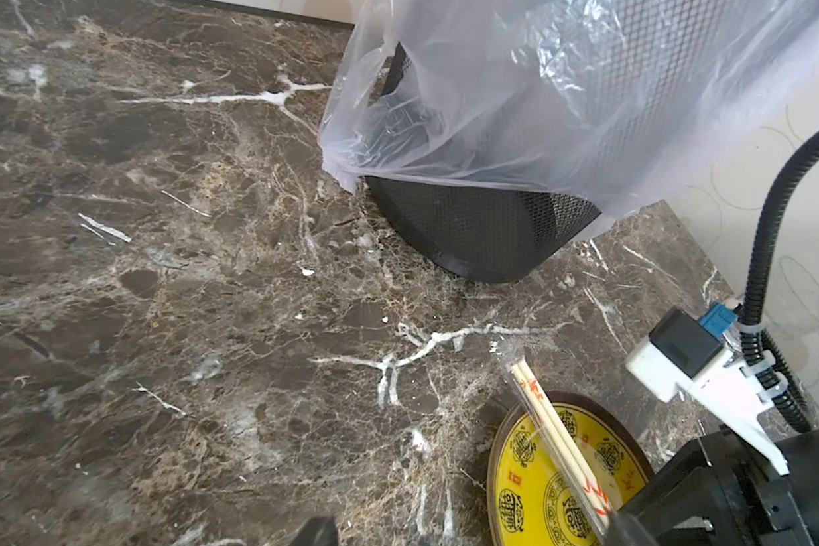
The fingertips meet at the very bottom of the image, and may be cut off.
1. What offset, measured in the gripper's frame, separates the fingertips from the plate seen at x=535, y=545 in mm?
To get to the plate seen at x=535, y=545: 39mm to the right, 160mm down and 110mm forward.
